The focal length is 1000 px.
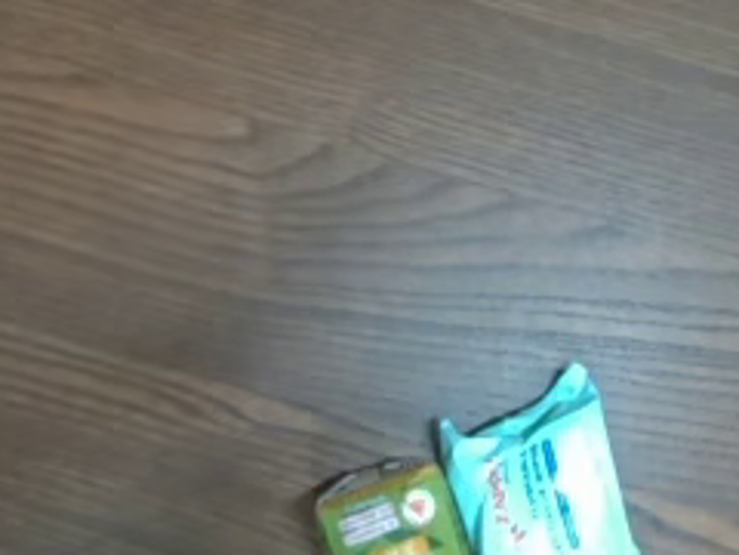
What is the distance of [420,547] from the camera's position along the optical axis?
0.416 m

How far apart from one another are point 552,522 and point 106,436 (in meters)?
0.202

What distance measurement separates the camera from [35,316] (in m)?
0.464

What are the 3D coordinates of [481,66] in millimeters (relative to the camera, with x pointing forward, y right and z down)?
(487, 56, -104)

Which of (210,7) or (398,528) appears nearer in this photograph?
(398,528)

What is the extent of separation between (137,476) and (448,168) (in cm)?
20.2

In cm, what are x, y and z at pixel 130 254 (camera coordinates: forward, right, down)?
(46.9, -11.0, -1.1)

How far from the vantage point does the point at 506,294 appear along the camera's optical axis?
1.551ft

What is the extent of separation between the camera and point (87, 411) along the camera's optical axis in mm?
459

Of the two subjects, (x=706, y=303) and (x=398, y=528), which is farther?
(x=706, y=303)

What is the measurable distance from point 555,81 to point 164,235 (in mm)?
203

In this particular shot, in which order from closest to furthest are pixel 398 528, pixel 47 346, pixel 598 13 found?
pixel 398 528
pixel 47 346
pixel 598 13

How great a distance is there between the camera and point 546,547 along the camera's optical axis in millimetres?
430

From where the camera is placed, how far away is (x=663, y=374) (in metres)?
0.470

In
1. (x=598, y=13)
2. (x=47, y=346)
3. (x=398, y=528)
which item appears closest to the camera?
(x=398, y=528)

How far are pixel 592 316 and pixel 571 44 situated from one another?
0.135 m

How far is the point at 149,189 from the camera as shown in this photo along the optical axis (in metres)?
0.474

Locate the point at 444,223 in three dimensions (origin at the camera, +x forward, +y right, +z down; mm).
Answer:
(476, 36, -26)

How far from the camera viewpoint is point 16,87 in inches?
18.80

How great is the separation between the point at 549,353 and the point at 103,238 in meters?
0.215

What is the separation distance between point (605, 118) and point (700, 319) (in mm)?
108

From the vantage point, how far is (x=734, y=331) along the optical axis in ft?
1.556
